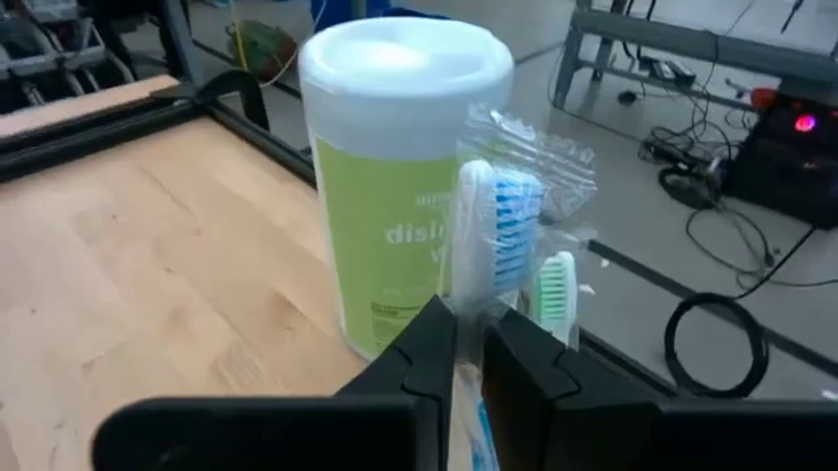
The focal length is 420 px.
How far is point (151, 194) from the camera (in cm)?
45.8
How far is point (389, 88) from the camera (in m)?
0.17
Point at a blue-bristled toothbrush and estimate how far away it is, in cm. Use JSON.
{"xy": [499, 195], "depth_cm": 9.1}
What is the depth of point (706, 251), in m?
1.63
